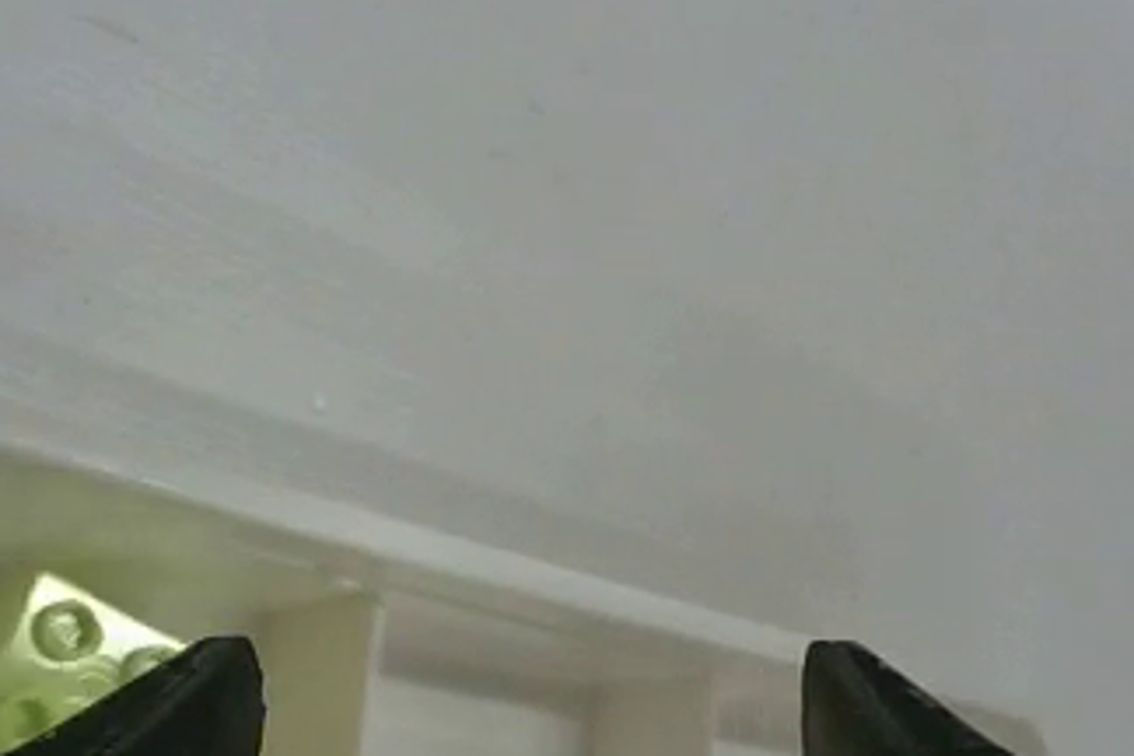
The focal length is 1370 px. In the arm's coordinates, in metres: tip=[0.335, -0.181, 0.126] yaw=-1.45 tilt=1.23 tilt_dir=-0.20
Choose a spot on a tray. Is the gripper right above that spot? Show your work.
Tray: at (176, 488)
Where the gripper would land: (94, 733)
Error right in the image ≈ -0.015 m (measured parallel to the ground, though from here the point appears right of the landing spot)
Error up in the image ≈ 0.030 m
Image right, in the arm's axes = (cos(yaw), sin(yaw)) = (cos(-1.45), sin(-1.45)) = (0.121, -0.993)
Image up, in the arm's axes = (-sin(yaw), cos(yaw)) = (0.993, 0.121)
Move = error right × image right + error up × image up = -0.015 × (0.121, -0.993) + 0.030 × (0.993, 0.121) = (0.028, 0.019) m
New position = tip + move = (0.335, -0.181) + (0.028, 0.019) = (0.363, -0.162) m
Distance to move = √(0.028² + 0.019²) = 0.034 m
Lined up (within 0.02 m)? 0.034 ≥ 0.02, so no
